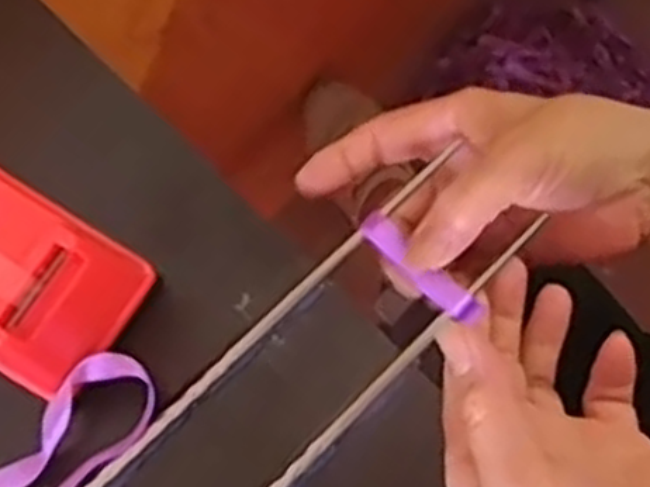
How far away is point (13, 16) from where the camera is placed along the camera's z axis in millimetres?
480

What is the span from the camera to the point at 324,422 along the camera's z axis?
1.292 feet

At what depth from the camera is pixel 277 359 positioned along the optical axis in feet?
1.332

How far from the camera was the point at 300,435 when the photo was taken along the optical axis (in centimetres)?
39.3

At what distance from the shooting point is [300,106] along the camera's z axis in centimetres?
101.6

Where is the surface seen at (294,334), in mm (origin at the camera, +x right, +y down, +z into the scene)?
(-11, 34, 407)

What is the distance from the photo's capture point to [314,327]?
406 mm

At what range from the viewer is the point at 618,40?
3.776ft

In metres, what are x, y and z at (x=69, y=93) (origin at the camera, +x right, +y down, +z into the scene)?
(-0.112, -0.067, 0.468)

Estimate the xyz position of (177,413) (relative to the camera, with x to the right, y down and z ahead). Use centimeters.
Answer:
(-5.4, 6.2, 40.4)

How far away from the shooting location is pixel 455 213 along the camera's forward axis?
15.07 inches

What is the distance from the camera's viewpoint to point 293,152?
103.3cm
